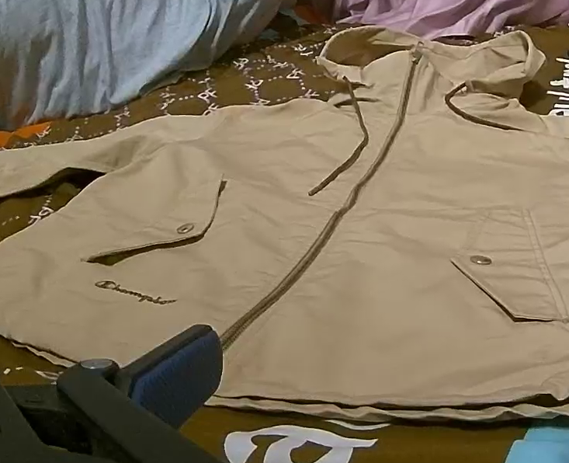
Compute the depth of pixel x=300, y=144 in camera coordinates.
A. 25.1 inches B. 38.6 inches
A
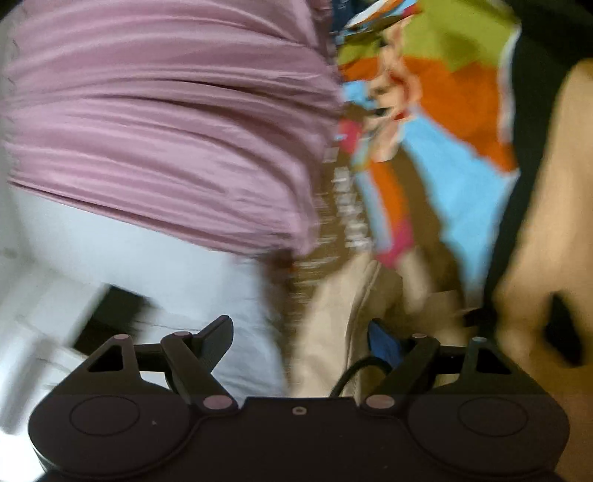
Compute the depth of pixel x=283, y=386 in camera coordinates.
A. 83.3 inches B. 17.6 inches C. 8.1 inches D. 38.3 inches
D
